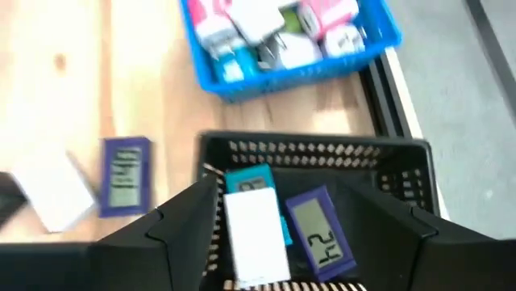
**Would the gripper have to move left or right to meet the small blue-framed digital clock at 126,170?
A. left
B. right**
A. left

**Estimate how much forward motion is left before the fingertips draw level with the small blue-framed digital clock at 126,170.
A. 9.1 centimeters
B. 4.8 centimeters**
A. 9.1 centimeters

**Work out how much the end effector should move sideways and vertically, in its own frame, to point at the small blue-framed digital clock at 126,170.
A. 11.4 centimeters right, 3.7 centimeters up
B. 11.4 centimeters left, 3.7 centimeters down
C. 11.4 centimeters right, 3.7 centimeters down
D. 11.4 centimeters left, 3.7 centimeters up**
B. 11.4 centimeters left, 3.7 centimeters down

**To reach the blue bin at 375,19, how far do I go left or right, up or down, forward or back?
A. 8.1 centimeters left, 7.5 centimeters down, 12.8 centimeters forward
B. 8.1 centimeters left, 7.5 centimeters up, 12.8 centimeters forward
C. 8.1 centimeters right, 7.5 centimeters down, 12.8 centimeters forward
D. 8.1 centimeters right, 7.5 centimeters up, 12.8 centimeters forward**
D. 8.1 centimeters right, 7.5 centimeters up, 12.8 centimeters forward

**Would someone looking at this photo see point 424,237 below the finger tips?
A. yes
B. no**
A. yes

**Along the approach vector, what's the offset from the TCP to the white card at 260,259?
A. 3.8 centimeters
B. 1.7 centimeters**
A. 3.8 centimeters

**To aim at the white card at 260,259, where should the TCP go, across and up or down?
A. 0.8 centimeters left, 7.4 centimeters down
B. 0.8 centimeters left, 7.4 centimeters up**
A. 0.8 centimeters left, 7.4 centimeters down

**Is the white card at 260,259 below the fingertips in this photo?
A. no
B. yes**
B. yes

